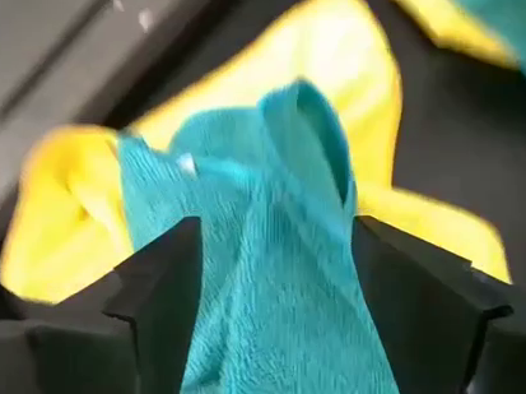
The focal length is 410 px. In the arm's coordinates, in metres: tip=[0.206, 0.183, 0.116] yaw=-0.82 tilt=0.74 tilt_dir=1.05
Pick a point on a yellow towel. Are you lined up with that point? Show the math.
Yellow towel: pixel (338, 78)
Going straight down, the gripper lands at: (307, 271)
Error right in the image ≈ 0.020 m
Error up in the image ≈ 0.115 m
Image right, in the arm's axes = (cos(yaw), sin(yaw)) = (cos(-0.82), sin(-0.82)) = (0.682, -0.731)
Image up, in the arm's axes = (-sin(yaw), cos(yaw)) = (0.731, 0.682)
Move = error right * image right + error up * image up = 0.020 * (0.682, -0.731) + 0.115 * (0.731, 0.682) = (0.098, 0.064) m
Goal = tip + move = (0.206, 0.183) + (0.098, 0.064) = (0.304, 0.247) m
Length of the move = sqrt(0.098^2 + 0.064^2) = 0.117 m
Lined up (within 0.02 m)? 0.117 >= 0.02, so no
